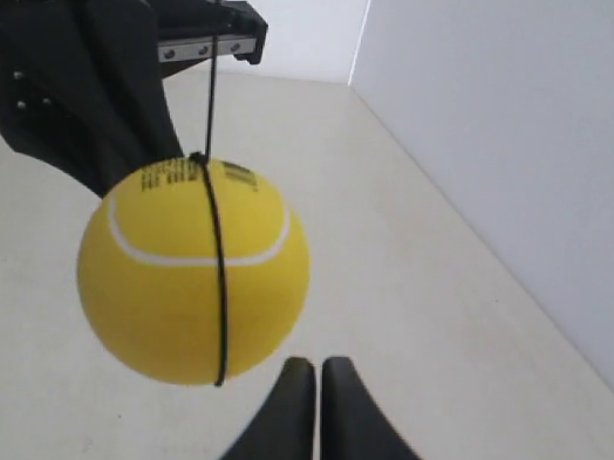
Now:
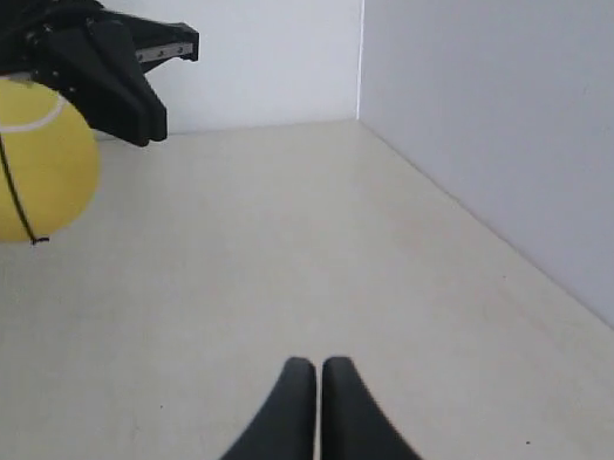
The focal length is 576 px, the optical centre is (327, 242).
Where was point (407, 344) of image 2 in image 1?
[398, 372]
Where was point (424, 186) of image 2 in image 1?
[417, 180]
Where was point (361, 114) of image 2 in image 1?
[354, 80]
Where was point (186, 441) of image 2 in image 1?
out of view
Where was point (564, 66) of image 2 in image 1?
[611, 95]
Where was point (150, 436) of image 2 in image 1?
[108, 456]
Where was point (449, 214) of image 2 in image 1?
[442, 218]
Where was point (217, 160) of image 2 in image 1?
[195, 108]
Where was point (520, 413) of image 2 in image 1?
out of view
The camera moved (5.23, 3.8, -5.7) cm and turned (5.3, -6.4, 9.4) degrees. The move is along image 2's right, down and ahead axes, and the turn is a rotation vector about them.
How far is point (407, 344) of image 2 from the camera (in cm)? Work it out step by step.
Match in image 1: (398, 372)
Lens distortion: small
Without the rotation = (398, 372) rotated by (-5.3, 6.4, -9.4) degrees = (493, 413)
Disparity in x = 493 - 407 = 86 px
Pixels from centre = 493 - 327 = 166 px
Depth = (focal length * move right - pixels from centre * move ahead) / disparity = (576 * 5.23 - 166 * (-5.7)) / 86 = (3012.48 - (-946.2)) / 86 = 3958.68 / 86 = 46.0 cm
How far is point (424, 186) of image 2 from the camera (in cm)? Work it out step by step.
Match in image 1: (417, 180)
Lens distortion: small
Without the rotation = (417, 180) rotated by (-5.3, 6.4, -9.4) degrees = (476, 213)
Disparity in x = 476 - 424 = 52 px
Pixels from centre = 476 - 327 = 149 px
Depth = (focal length * move right - pixels from centre * move ahead) / disparity = (576 * 5.23 - 149 * (-5.7)) / 52 = (3012.48 - (-849.3)) / 52 = 3861.78 / 52 = 74.3 cm
